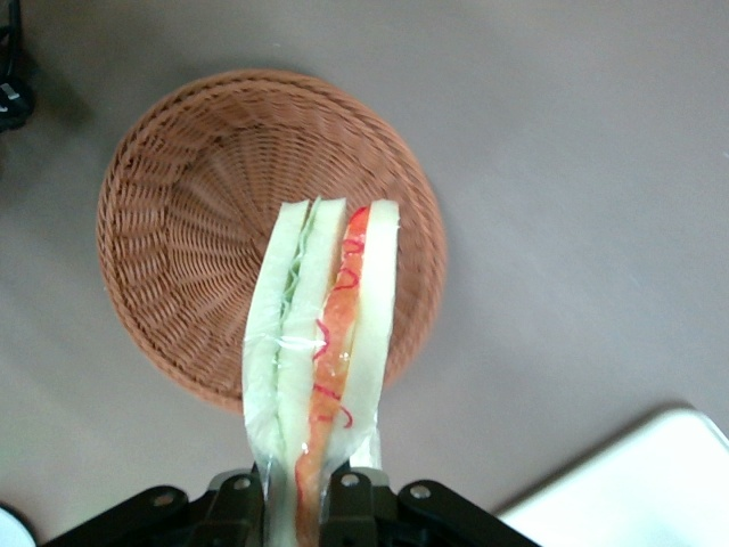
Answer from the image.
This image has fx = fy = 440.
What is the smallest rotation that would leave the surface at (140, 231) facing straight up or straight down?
60 deg

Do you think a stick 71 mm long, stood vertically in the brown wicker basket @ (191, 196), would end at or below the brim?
No

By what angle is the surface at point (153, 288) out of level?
57 deg

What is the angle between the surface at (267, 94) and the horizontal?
60 deg

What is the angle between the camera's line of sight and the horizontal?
74 deg

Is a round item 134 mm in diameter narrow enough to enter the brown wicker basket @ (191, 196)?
Yes

